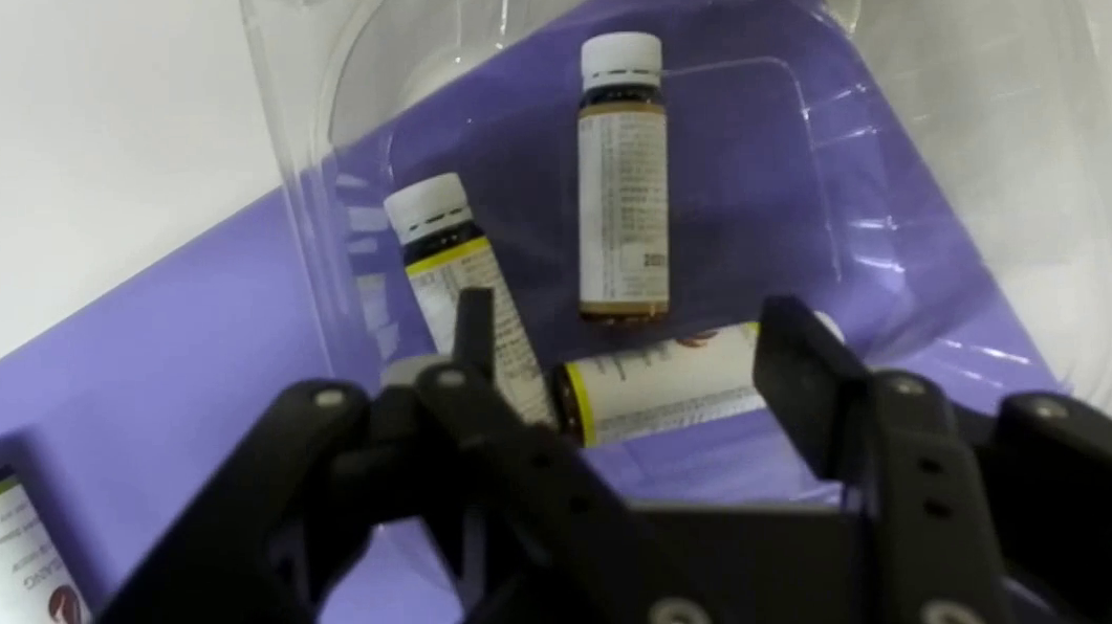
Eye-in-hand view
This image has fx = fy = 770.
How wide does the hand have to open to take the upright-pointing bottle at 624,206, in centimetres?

2.4 centimetres

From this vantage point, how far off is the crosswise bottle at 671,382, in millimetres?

203 millimetres

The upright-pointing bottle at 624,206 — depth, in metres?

0.202 metres

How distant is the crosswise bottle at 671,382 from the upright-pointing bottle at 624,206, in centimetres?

4.8 centimetres

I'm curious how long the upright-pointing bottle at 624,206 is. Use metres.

0.079 metres

